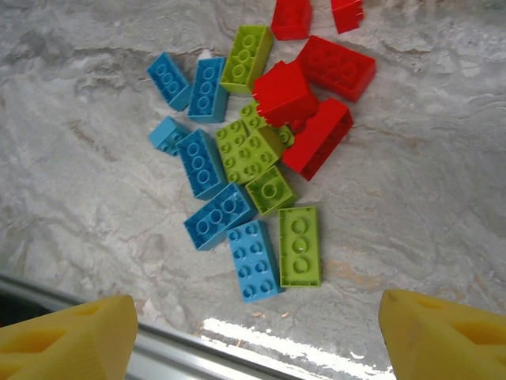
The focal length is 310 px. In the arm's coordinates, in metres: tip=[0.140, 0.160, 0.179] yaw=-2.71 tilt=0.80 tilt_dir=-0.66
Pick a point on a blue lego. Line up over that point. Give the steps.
Blue lego: at (231, 209)
Spot straight below the gripper: (350, 281)
Gap right in the image: about -0.096 m
Gap up in the image: about 0.064 m
Image right, in the arm's axes = (cos(yaw), sin(yaw)) = (cos(-2.71), sin(-2.71)) = (-0.908, -0.418)
Image up, in the arm's axes = (-sin(yaw), cos(yaw)) = (0.418, -0.908)
Move = gap right * image right + gap up * image up = -0.096 * (-0.908, -0.418) + 0.064 * (0.418, -0.908) = (0.114, -0.018) m
New position = tip + move = (0.140, 0.160) + (0.114, -0.018) = (0.254, 0.142) m
Distance to move = sqrt(0.114^2 + (-0.018)^2) = 0.115 m
Lined up before the move (within 0.02 m)? 0.115 >= 0.02, so no
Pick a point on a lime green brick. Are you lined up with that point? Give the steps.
Lime green brick: at (248, 55)
Spot straight below the gripper: (350, 281)
Gap right in the image: about -0.071 m
Gap up in the image: about 0.212 m
Image right, in the arm's axes = (cos(yaw), sin(yaw)) = (cos(-2.71), sin(-2.71)) = (-0.908, -0.418)
Image up, in the arm's axes = (-sin(yaw), cos(yaw)) = (0.418, -0.908)
Move = gap right * image right + gap up * image up = -0.071 * (-0.908, -0.418) + 0.212 * (0.418, -0.908) = (0.153, -0.163) m
New position = tip + move = (0.140, 0.160) + (0.153, -0.163) = (0.293, -0.003) m
Distance to move = sqrt(0.153^2 + (-0.163)^2) = 0.224 m
Lined up (within 0.02 m)? 0.224 >= 0.02, so no
